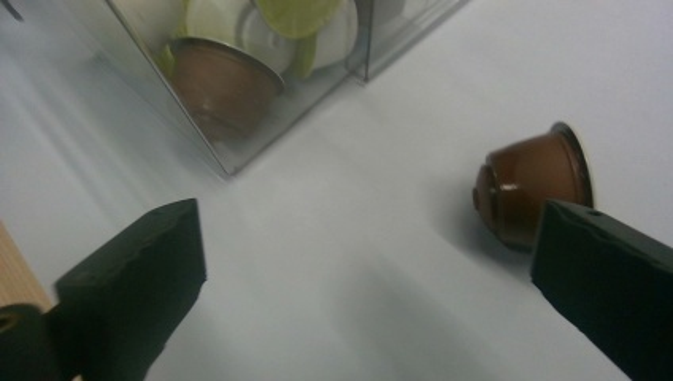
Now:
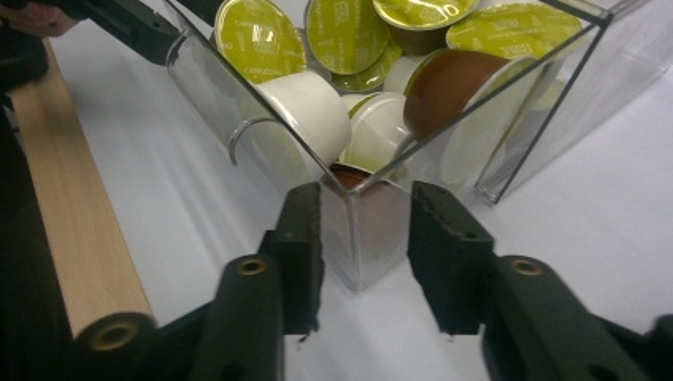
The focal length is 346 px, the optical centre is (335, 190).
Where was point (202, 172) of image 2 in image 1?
[59, 94]
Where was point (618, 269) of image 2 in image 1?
[478, 122]
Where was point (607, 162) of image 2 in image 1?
[472, 34]
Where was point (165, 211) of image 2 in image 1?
[18, 138]
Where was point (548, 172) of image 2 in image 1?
[418, 48]
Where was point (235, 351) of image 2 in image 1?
on the gripper
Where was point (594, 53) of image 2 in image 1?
out of view
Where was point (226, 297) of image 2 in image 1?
on the gripper
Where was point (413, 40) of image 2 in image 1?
out of view
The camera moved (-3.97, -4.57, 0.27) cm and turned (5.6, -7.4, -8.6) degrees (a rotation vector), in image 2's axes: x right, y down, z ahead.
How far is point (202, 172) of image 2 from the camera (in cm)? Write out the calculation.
In image 1: (59, 94)
Lens distortion: small
Without the rotation = (59, 94) rotated by (-5.6, 7.4, 8.6) degrees = (144, 103)
Parallax in y = 103 - 172 = -69 px
Pixels from centre = 103 - 190 = -87 px
Depth = (focal length * move down - pixels from centre * move ahead) / parallax = (346 * (-4.57) - (-87) * 0.27) / (-69) = (-1581.22 - (-23.49)) / (-69) = -1557.73 / (-69) = 22.6 cm
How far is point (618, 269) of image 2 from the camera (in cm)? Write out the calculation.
In image 1: (478, 122)
Lens distortion: small
Without the rotation = (478, 122) rotated by (-5.6, 7.4, 8.6) degrees = (538, 180)
Parallax in y = 180 - 269 = -89 px
Pixels from centre = 180 - 190 = -10 px
Depth = (focal length * move down - pixels from centre * move ahead) / parallax = (346 * (-4.57) - (-10) * 0.27) / (-89) = (-1581.22 - (-2.7)) / (-89) = -1578.52 / (-89) = 17.7 cm
